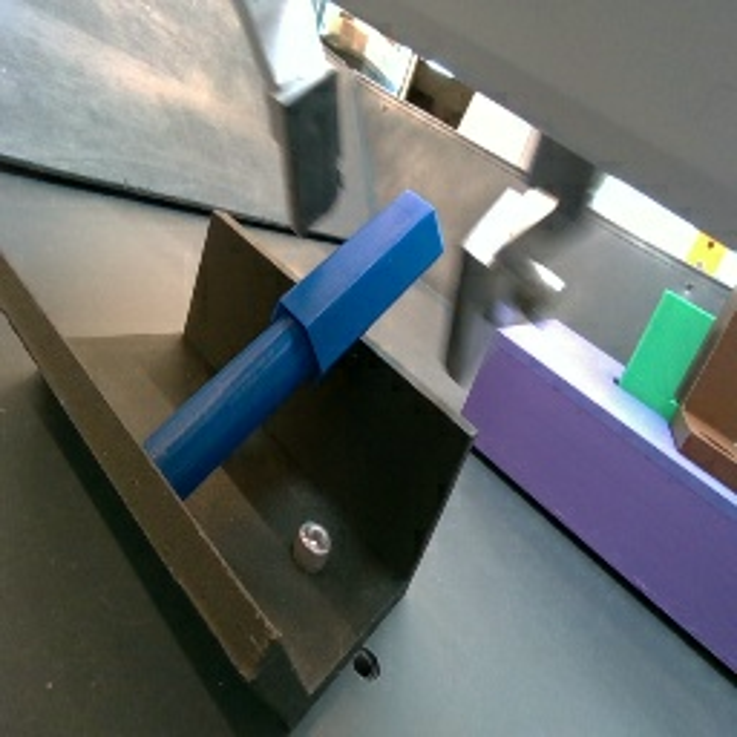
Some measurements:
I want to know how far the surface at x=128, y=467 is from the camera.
About 3.1 inches.
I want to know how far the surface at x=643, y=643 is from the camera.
About 7.5 inches.
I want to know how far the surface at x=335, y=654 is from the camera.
About 4.3 inches.
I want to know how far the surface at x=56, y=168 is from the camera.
About 10.2 inches.
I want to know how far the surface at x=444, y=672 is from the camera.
About 5.1 inches.
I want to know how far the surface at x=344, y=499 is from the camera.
About 5.9 inches.
